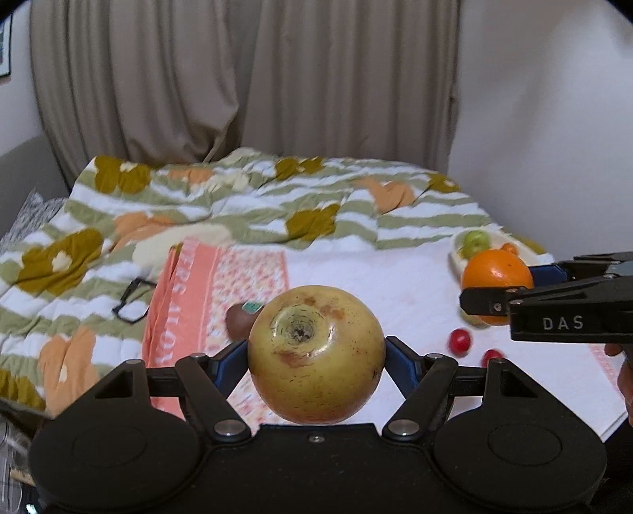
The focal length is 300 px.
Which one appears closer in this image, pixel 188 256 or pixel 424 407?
pixel 424 407

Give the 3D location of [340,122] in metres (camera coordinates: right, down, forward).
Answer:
(0.116, -0.780, 1.362)

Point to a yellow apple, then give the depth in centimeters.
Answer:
(316, 355), 11.5 centimeters

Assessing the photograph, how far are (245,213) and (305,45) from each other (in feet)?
2.976

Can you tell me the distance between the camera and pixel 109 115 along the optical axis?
1002 millimetres

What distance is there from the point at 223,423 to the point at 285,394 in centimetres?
5.6

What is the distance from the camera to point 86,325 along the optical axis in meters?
0.544

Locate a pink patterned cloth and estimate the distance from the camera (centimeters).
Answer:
(177, 301), 37.9 centimeters

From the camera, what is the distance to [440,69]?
1.157 metres

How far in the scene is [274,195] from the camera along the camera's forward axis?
1.022 m

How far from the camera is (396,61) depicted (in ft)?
3.813

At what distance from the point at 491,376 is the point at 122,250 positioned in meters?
0.889

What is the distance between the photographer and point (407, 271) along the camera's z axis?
0.449m

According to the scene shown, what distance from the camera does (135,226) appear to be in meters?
0.787

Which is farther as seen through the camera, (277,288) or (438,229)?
(438,229)

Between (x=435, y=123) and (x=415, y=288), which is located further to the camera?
(x=435, y=123)

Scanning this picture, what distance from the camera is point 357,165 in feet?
4.244

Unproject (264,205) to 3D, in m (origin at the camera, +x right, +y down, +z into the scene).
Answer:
(-0.170, -0.224, 0.917)

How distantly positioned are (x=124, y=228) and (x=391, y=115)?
1353 millimetres
